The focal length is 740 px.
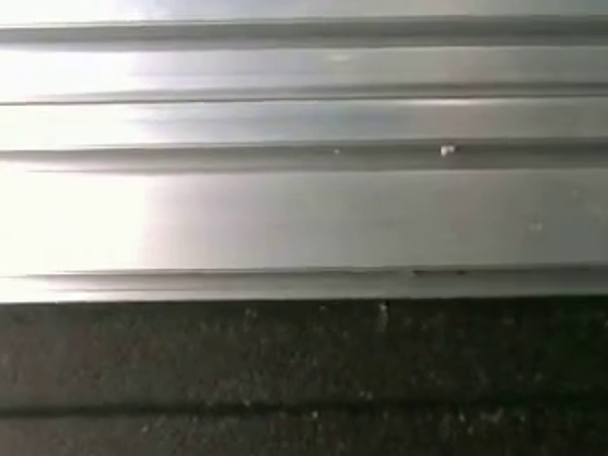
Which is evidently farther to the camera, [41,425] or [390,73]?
[390,73]

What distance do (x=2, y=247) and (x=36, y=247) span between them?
1.1cm

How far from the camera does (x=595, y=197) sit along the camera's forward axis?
0.747 ft

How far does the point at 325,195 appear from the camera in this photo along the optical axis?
240mm

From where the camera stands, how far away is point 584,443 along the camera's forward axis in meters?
0.052

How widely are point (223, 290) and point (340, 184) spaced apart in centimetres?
5.1

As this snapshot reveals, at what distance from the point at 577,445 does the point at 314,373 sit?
0.021 m

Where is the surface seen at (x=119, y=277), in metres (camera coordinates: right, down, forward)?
(-0.059, 0.016, 0.249)

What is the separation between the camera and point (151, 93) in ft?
0.821

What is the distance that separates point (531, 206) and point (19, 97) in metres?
0.169

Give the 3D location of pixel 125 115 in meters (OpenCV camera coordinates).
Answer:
(-0.057, -0.036, 0.251)

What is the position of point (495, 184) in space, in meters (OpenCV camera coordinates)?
(0.062, -0.014, 0.233)

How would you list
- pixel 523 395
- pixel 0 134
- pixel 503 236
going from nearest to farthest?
pixel 523 395, pixel 503 236, pixel 0 134

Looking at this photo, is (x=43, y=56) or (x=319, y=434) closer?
(x=319, y=434)

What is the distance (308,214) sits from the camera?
240mm

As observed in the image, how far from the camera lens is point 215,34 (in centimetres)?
25.0

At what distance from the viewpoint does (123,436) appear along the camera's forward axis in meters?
0.057

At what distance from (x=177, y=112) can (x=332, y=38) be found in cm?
5.6

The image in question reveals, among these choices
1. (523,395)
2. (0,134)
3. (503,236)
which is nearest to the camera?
(523,395)

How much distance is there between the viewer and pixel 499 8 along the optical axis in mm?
236

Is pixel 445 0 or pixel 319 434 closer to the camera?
pixel 319 434

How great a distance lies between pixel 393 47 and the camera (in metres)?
0.242
